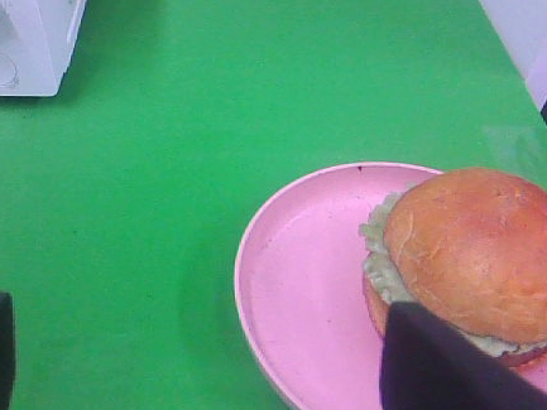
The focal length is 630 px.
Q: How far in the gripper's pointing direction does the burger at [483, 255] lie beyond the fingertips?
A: 18.0 cm
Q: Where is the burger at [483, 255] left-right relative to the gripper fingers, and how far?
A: 14.3 cm right
